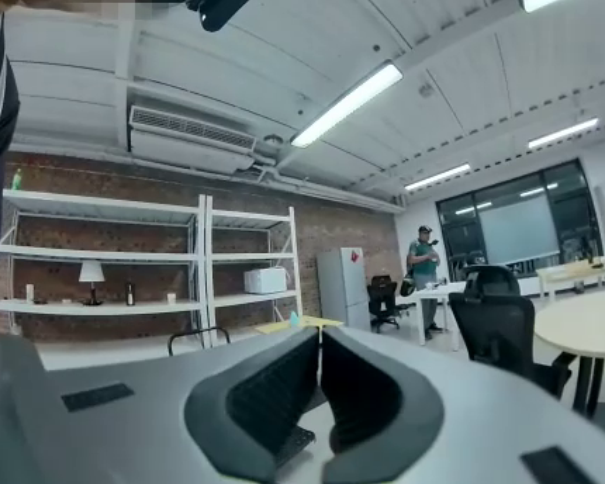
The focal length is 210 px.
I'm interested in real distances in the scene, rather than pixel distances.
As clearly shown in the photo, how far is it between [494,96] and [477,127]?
2.346 ft

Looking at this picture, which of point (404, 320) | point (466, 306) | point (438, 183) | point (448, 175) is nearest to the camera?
point (466, 306)

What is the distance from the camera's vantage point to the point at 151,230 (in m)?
2.221

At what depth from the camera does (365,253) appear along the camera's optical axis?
4561mm

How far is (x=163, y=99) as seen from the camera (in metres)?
1.689

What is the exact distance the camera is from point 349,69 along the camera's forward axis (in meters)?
1.569

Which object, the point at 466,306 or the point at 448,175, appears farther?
the point at 448,175

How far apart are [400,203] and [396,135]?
3025 mm

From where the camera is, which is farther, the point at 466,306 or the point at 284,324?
the point at 284,324

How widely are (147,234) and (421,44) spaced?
3376 millimetres

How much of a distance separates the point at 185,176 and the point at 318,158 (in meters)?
2.015

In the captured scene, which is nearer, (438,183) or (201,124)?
(201,124)

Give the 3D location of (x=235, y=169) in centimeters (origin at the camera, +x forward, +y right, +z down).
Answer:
(267.7, -90.1, -95.3)

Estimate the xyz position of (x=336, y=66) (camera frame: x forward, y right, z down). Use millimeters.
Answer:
(1540, 290, -1583)

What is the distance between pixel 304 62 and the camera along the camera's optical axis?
149.1 centimetres

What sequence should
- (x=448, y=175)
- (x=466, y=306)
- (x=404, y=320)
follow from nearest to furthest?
(x=466, y=306), (x=448, y=175), (x=404, y=320)

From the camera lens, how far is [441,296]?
244.6 centimetres

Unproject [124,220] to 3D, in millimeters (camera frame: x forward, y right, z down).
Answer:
(2013, -2001, -208)

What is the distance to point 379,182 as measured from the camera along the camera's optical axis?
3892 mm

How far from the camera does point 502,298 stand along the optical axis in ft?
2.240

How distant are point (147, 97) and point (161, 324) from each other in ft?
7.911

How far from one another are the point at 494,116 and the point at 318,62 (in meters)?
2.641

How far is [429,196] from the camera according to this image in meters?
4.963
